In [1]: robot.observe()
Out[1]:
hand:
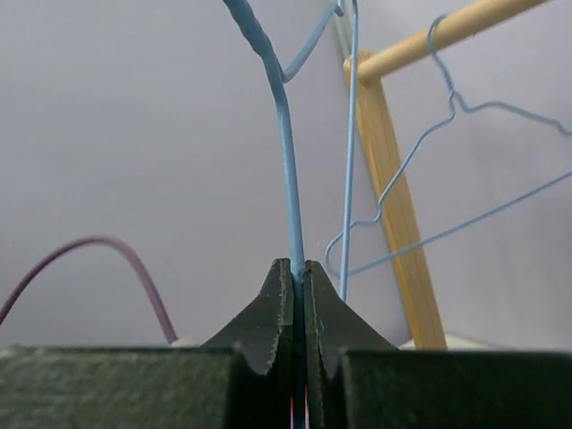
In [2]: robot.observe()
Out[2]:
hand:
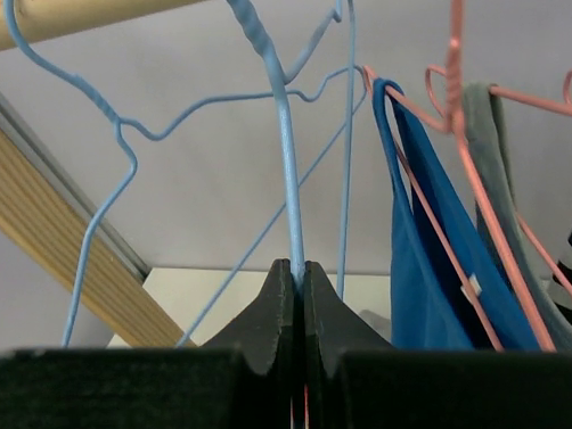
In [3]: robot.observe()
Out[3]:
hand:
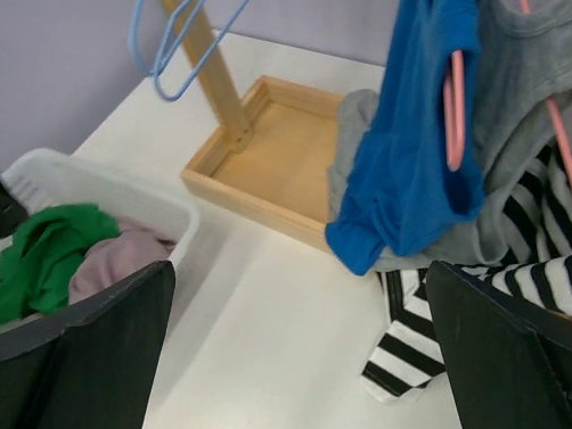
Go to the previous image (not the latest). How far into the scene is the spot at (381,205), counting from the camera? It's 62 cm away.
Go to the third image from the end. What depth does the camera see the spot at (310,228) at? About 95 cm.
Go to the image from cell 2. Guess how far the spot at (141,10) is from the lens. Somewhere near 18 cm.
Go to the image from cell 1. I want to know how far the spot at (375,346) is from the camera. Roughly 8 cm.
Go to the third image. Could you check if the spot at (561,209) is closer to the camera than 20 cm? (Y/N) N.
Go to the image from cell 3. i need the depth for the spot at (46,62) That's 78 cm.
